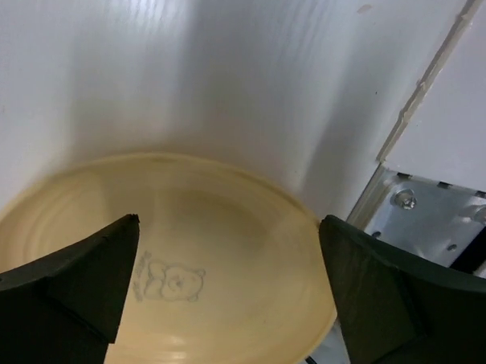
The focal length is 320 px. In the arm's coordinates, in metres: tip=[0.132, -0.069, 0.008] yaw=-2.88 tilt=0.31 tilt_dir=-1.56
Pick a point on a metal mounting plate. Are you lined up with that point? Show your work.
Metal mounting plate: pixel (431, 211)
Going straight down, the gripper lands at: (225, 193)
Offset right in the picture ≈ 0.099 m
Offset up in the picture ≈ 0.000 m
Picture right, in the arm's axes = (cos(yaw), sin(yaw)) = (cos(-2.88), sin(-2.88)) = (-0.966, -0.259)
Picture up, in the arm's axes = (-sin(yaw), cos(yaw)) = (0.259, -0.966)
Move = offset right · picture right + offset up · picture up = 0.099 · (-0.966, -0.259) + 0.000 · (0.259, -0.966) = (-0.096, -0.026) m
Goal = tip + move = (0.132, -0.069) + (-0.096, -0.026) = (0.036, -0.095) m
Length of the move = √((-0.096)² + (-0.026)²) = 0.099 m
Lined up (within 0.02 m)? 0.099 ≥ 0.02, so no
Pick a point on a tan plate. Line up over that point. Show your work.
Tan plate: pixel (212, 260)
Going straight down, the gripper lands at: (225, 193)
Offset right in the picture ≈ -0.008 m
Offset up in the picture ≈ -0.046 m
Picture right, in the arm's axes = (cos(yaw), sin(yaw)) = (cos(-2.88), sin(-2.88)) = (-0.966, -0.259)
Picture up, in the arm's axes = (-sin(yaw), cos(yaw)) = (0.259, -0.966)
Move = offset right · picture right + offset up · picture up = -0.008 · (-0.966, -0.259) + (-0.046) · (0.259, -0.966) = (-0.004, 0.047) m
Goal = tip + move = (0.132, -0.069) + (-0.004, 0.047) = (0.128, -0.022) m
Length of the move = √((-0.004)² + 0.047²) = 0.047 m
Already lined up (within 0.02 m)? 0.047 ≥ 0.02, so no
